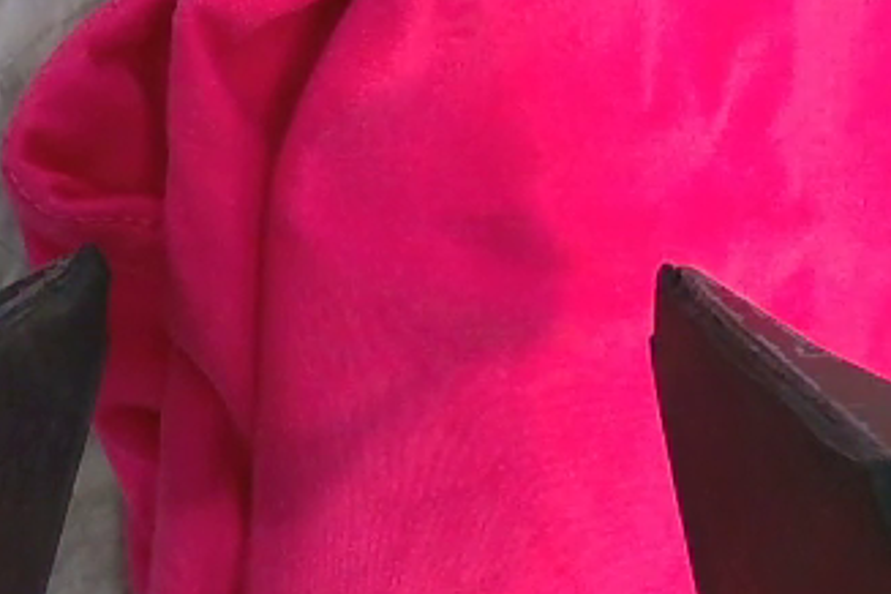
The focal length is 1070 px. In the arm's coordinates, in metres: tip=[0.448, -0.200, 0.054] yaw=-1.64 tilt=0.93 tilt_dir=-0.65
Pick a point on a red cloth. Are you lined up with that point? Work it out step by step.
Red cloth: pixel (388, 151)
Going straight down, the gripper lands at: (366, 279)
Gap right in the picture ≈ 0.002 m
Gap up in the picture ≈ 0.018 m
Picture right, in the arm's axes = (cos(yaw), sin(yaw)) = (cos(-1.64), sin(-1.64)) = (-0.069, -0.998)
Picture up, in the arm's axes = (-sin(yaw), cos(yaw)) = (0.998, -0.069)
Move = gap right · picture right + gap up · picture up = 0.002 · (-0.069, -0.998) + 0.018 · (0.998, -0.069) = (0.018, -0.003) m
New position = tip + move = (0.448, -0.200) + (0.018, -0.003) = (0.466, -0.203) m
Length of the move = √(0.018² + (-0.003)²) = 0.018 m
Lined up (within 0.02 m)? 0.018 < 0.02, so yes
